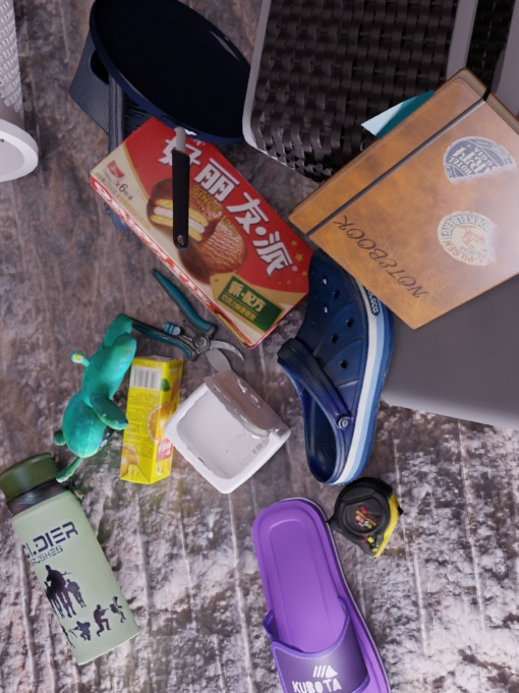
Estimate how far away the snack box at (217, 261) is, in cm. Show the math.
Opposite edges: (125, 139), (290, 311)
Physical size across the view ≈ 24.3 cm
Size in the image = √((290 − 125)² + (311 − 139)²) = 238 px
Focal length ≈ 930 px
Depth = focal length × physical size / size in the image = 930 × 24.3 / 238 = 95.0 cm
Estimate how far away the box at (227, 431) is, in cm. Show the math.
Opposite edges: (190, 395), (261, 467)
Physical size across the view ≈ 10.4 cm
Size in the image = √((261 − 190)² + (467 − 395)²) = 101 px
Depth = focal length × physical size / size in the image = 930 × 10.4 / 101 = 95.8 cm
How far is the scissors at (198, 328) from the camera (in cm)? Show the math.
Opposite edges: (153, 270), (244, 360)
Physical size across the view ≈ 14.2 cm
Size in the image = √((244 − 153)² + (360 − 270)²) = 128 px
Depth = focal length × physical size / size in the image = 930 × 14.2 / 128 = 103.2 cm
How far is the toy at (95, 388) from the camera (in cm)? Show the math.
Opposite edges: (124, 314), (59, 481)
Physical size across the view ≈ 19.4 cm
Size in the image = √((124 − 59)² + (481 − 314)²) = 179 px
Depth = focal length × physical size / size in the image = 930 × 19.4 / 179 = 100.8 cm
